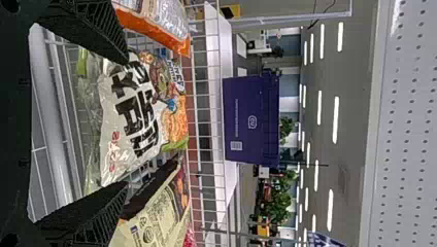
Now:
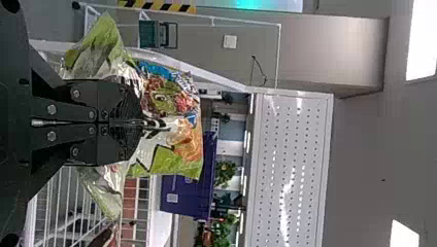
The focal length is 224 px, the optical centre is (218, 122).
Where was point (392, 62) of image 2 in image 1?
out of view
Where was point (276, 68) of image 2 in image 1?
out of view
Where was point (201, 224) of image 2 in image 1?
[261, 181]
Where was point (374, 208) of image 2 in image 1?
out of view
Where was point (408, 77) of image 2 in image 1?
out of view
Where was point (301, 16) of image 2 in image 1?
out of view
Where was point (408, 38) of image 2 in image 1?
out of view
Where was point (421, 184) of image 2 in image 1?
out of view
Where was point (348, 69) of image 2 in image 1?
out of view
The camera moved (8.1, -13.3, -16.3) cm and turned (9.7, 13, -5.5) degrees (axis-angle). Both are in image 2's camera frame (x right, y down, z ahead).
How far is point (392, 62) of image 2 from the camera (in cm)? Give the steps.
Same point in image 1: out of view, so can't triangulate
Estimated depth: about 205.3 cm
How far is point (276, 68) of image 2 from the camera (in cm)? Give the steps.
Same point in image 1: out of view, so can't triangulate
Estimated depth: about 215.4 cm
